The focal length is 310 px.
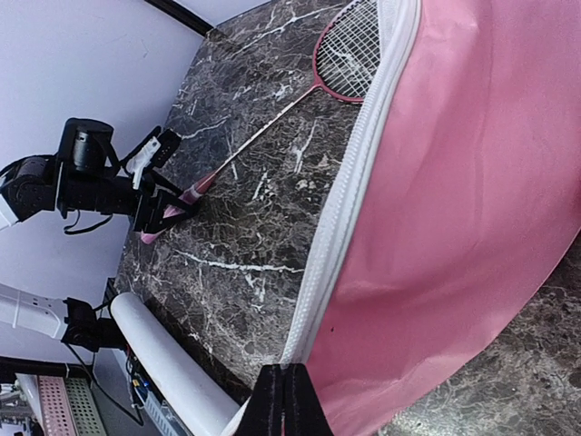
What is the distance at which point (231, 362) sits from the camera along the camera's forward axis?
358mm

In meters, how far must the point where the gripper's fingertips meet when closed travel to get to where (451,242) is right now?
0.159

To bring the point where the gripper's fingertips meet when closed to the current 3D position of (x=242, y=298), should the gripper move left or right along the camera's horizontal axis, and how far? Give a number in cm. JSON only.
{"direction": "left", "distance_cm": 4.9}

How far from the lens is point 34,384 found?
0.583 meters

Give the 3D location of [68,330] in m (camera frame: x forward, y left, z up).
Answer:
(0.450, 0.389, -0.203)

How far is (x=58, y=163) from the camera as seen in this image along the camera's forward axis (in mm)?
330

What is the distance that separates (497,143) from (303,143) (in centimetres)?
22.7

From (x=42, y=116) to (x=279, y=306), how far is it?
25.75 inches

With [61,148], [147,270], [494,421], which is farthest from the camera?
[147,270]

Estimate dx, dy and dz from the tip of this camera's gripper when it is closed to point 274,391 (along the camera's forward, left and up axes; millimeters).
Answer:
(-18, 2, 5)

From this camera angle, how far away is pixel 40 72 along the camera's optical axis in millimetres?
497

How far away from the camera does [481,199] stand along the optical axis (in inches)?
7.56

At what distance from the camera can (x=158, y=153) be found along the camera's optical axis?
0.402m

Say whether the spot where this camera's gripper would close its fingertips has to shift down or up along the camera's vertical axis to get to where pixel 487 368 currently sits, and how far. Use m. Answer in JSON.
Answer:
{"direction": "down", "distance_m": 0.061}

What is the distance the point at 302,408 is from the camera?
67 mm

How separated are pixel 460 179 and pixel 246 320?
0.280 m

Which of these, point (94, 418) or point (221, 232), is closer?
point (221, 232)

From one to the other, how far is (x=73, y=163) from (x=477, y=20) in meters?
0.463

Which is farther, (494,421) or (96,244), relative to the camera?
(96,244)

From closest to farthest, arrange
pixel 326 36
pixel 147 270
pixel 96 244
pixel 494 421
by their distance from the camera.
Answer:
pixel 494 421
pixel 326 36
pixel 147 270
pixel 96 244

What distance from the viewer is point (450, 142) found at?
0.649ft

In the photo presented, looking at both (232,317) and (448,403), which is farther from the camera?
(232,317)

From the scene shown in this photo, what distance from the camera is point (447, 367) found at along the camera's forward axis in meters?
0.197

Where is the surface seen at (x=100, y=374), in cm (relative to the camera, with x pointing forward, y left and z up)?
(65.5, 48.0, -41.1)

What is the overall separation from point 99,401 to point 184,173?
66.2 centimetres

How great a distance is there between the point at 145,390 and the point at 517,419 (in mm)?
565

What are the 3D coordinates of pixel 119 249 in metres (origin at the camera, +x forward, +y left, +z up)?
(0.724, 0.418, -0.079)
